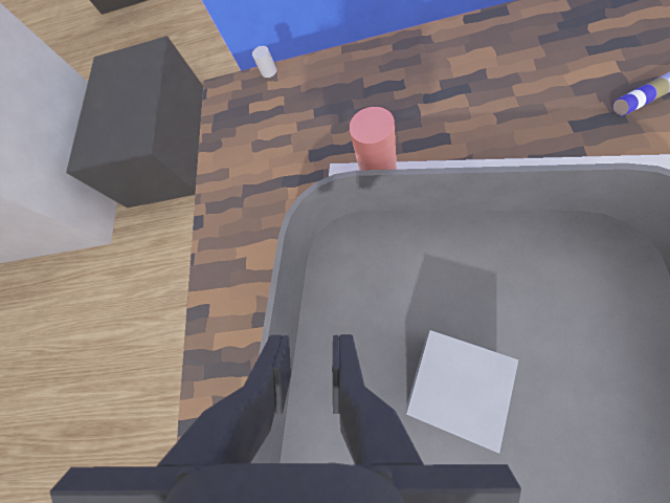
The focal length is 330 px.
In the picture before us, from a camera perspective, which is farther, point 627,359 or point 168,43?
point 168,43

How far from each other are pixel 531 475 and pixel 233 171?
0.338m

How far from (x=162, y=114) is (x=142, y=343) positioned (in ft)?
2.547

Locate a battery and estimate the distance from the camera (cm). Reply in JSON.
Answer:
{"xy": [642, 95], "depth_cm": 25.6}

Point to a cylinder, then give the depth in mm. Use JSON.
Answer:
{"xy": [374, 138], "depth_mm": 219}

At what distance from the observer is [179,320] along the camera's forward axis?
1.104 meters

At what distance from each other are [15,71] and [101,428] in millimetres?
1144

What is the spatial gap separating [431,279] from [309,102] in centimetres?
22.3

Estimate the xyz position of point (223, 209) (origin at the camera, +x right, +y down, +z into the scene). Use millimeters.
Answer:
(-109, -41, 319)

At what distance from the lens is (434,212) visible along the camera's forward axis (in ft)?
0.884

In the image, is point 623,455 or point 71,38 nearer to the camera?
point 623,455

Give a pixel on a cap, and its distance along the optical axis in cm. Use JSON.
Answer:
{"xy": [264, 61], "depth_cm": 34.8}

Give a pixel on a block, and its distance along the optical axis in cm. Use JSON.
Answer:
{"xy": [463, 390], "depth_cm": 18.0}

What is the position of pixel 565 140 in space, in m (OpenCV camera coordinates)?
(0.191, -0.091, 0.271)

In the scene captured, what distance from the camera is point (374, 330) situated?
0.813ft

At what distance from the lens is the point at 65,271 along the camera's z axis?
1275mm

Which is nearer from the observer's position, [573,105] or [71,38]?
[573,105]

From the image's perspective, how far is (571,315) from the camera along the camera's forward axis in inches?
8.83

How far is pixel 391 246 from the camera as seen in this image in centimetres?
26.7

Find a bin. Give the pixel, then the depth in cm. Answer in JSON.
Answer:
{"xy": [499, 288], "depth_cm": 24.0}

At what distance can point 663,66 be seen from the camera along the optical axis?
275 mm

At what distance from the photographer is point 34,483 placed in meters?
1.019
